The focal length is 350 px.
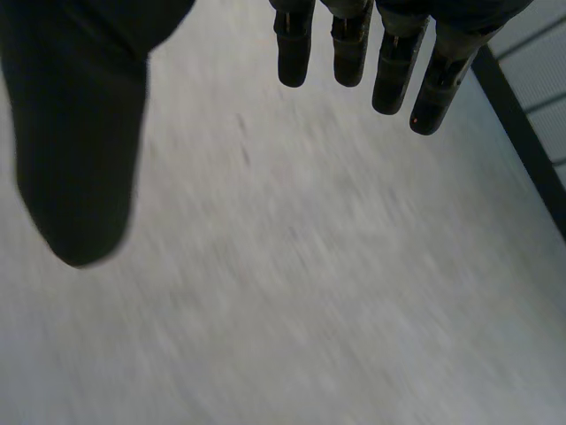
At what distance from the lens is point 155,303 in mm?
539

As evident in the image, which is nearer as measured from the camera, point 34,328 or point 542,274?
point 34,328

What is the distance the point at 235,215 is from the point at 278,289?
0.157 metres

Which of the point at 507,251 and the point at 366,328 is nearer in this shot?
the point at 366,328

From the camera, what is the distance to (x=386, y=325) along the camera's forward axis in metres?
0.730

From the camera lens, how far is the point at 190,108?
25.77 inches

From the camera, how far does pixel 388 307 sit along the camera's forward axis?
0.745 m

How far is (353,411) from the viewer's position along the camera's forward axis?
644mm

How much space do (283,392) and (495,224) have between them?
0.779 meters

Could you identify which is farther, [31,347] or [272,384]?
[272,384]

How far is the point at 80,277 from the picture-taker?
502 mm

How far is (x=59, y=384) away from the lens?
0.458 m

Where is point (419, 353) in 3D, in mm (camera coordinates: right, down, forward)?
(302, 312, 750)

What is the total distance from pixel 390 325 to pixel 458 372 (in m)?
0.218

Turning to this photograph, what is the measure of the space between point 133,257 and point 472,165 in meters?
0.949

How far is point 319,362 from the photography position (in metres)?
0.640

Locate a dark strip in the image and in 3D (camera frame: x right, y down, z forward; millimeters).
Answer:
(522, 133), at (703, -222, 1002)

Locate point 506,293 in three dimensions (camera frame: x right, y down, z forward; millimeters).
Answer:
(612, 227, 933)
